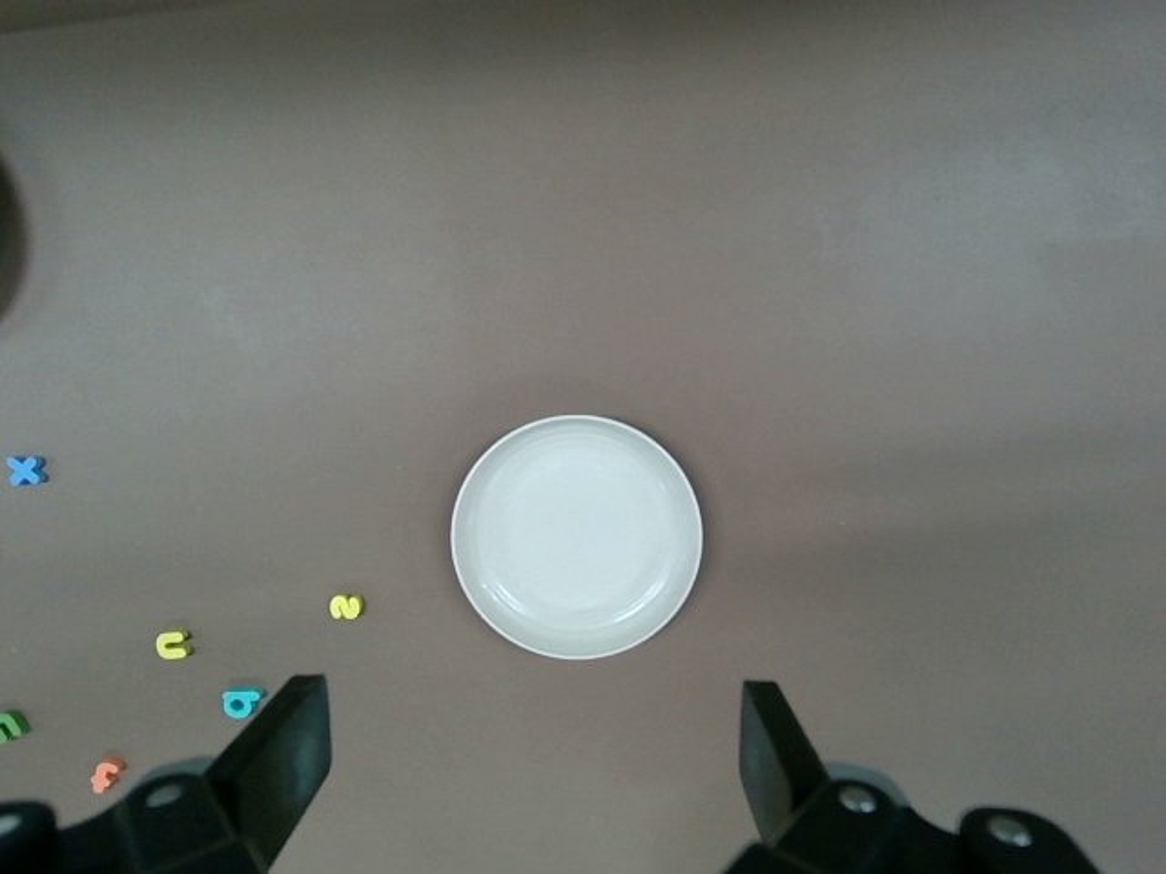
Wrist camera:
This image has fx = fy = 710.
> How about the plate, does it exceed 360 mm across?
Nope
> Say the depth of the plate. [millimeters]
576
